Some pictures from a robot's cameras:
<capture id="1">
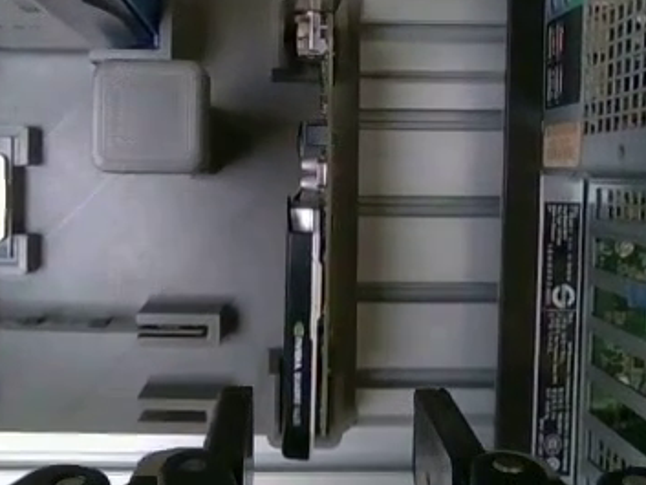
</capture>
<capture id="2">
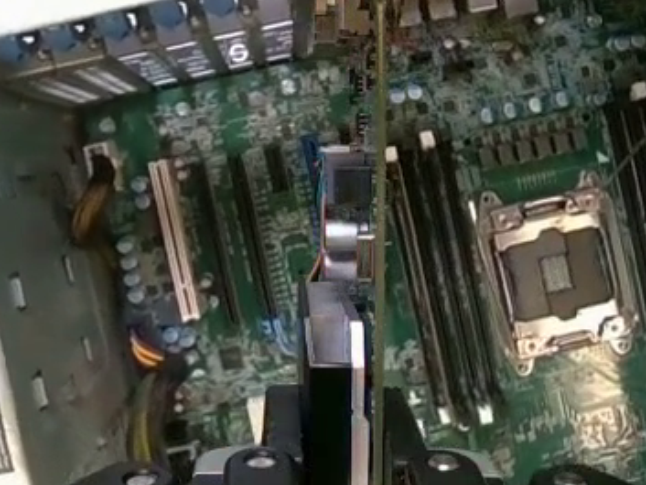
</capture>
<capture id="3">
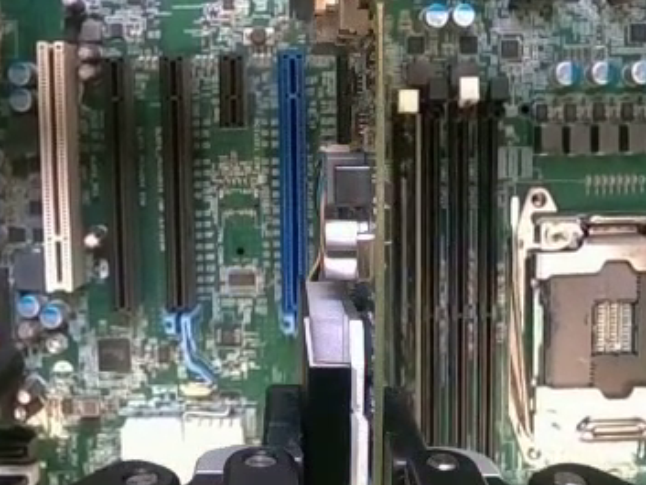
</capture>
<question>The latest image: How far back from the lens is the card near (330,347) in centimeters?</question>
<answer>approximately 14.3 cm</answer>
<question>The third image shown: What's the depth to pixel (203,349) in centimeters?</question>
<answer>approximately 26.4 cm</answer>
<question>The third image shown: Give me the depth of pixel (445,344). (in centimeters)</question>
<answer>approximately 26.6 cm</answer>
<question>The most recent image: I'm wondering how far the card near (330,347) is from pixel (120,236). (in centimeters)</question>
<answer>approximately 13.4 cm</answer>
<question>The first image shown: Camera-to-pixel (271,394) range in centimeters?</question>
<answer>approximately 32.8 cm</answer>
